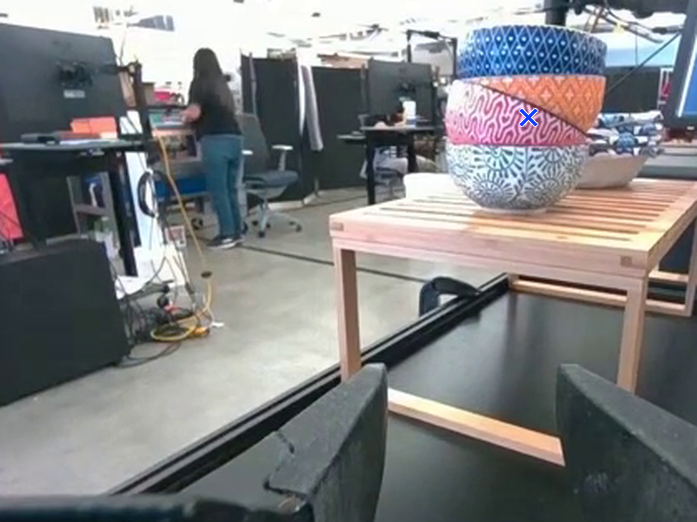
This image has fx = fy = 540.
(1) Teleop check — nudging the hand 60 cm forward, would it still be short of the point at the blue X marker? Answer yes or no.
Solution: no
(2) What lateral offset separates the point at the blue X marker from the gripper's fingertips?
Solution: 6.4 cm to the right
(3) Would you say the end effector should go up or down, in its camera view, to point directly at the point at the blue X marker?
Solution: up
